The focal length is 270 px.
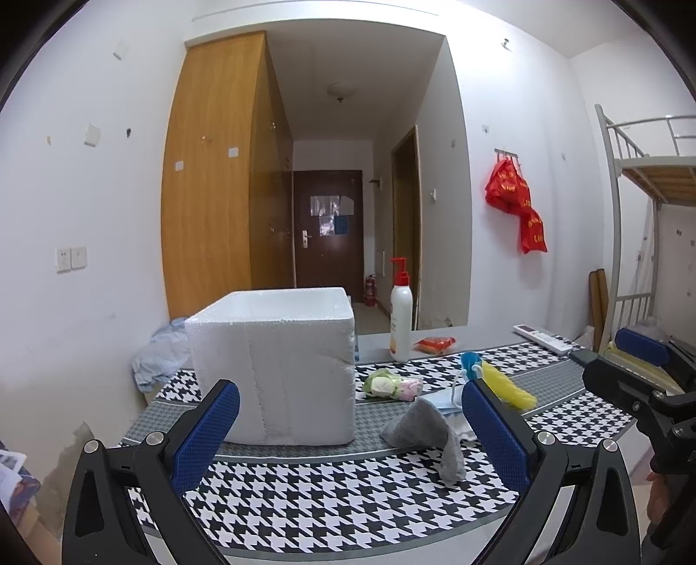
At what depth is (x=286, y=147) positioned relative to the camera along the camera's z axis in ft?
9.279

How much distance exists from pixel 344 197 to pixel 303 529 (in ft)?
13.305

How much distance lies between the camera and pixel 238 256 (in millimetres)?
1399

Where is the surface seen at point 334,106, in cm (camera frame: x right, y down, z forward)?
(-18.0, -225.1, 247.2)

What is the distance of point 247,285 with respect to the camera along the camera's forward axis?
1.443m

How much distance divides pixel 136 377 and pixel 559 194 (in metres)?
2.862

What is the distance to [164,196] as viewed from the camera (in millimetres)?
1245

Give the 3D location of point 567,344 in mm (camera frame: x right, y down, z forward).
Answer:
(552, 108, 510)

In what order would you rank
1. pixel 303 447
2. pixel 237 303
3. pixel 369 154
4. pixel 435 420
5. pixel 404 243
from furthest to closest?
pixel 369 154 > pixel 404 243 > pixel 237 303 > pixel 303 447 > pixel 435 420

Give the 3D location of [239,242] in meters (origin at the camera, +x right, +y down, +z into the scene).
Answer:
(-0.620, -0.335, 1.382)

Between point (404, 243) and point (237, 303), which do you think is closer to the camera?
point (237, 303)

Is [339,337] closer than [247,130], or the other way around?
[339,337]

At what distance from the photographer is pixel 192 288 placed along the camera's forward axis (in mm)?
1403

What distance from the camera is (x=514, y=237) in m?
1.447

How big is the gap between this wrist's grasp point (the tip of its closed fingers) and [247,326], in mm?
152

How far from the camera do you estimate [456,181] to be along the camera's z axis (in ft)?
4.982

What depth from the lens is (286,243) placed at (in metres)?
3.112

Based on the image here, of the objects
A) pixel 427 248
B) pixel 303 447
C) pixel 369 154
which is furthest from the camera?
pixel 369 154

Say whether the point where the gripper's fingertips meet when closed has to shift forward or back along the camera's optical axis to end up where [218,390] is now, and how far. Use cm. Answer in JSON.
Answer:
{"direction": "back", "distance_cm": 3.8}

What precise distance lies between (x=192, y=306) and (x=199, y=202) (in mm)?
625

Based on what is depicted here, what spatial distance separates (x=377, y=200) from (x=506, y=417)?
12.710 feet

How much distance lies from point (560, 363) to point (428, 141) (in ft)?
6.578

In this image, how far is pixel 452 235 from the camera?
1.668 m

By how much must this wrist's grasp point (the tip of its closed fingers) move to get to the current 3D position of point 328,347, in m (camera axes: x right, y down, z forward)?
(-0.021, 0.010, 0.128)

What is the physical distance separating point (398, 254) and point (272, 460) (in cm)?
286.8

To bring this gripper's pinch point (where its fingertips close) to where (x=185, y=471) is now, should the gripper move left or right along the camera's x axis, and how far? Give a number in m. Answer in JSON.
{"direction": "left", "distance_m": 0.050}

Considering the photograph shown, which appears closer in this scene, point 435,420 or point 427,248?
point 435,420
